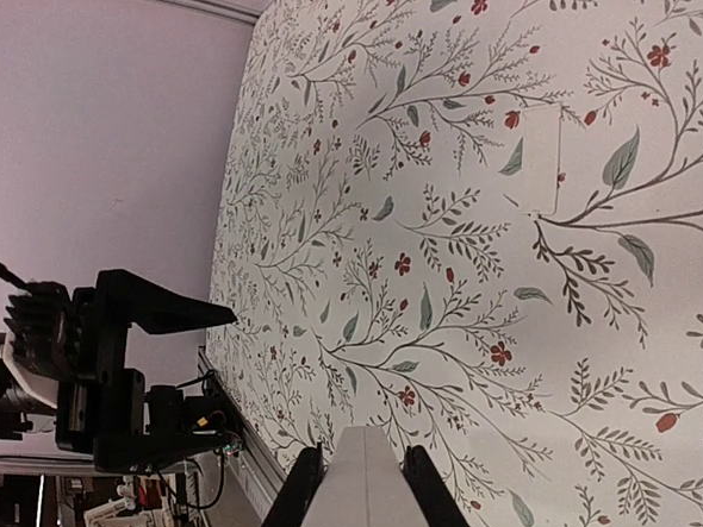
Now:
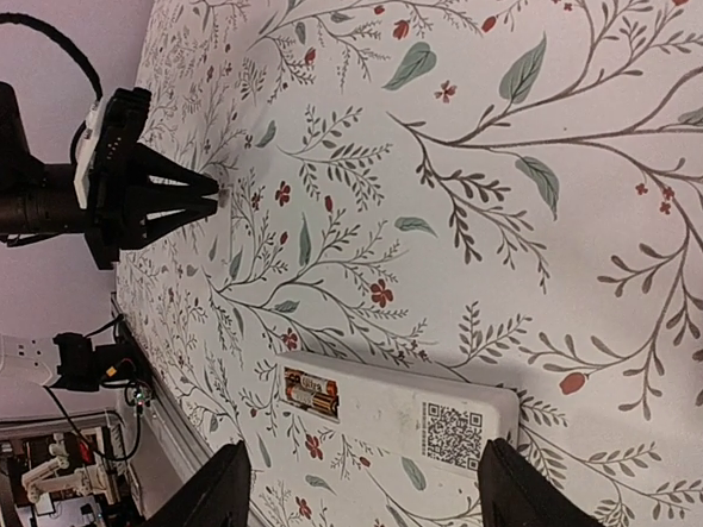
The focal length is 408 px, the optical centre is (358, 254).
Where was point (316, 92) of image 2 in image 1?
[433, 172]
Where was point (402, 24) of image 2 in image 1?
[512, 114]
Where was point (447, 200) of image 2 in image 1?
[560, 272]
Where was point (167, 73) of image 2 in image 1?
[266, 141]
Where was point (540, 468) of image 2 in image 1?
[638, 498]
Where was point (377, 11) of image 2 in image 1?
[487, 101]
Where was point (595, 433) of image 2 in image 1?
[685, 464]
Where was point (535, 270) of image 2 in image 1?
[636, 330]
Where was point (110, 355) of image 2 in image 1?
[201, 406]
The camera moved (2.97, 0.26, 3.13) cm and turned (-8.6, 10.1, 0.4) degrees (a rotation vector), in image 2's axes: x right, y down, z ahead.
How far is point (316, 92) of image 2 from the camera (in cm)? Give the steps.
Same point in image 1: (433, 172)
Lens distortion: too large to triangulate
Estimated depth ≈ 23.8 cm
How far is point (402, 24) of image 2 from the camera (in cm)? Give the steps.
Same point in image 1: (512, 114)
Lens distortion: too large to triangulate
Estimated depth ≈ 18.8 cm
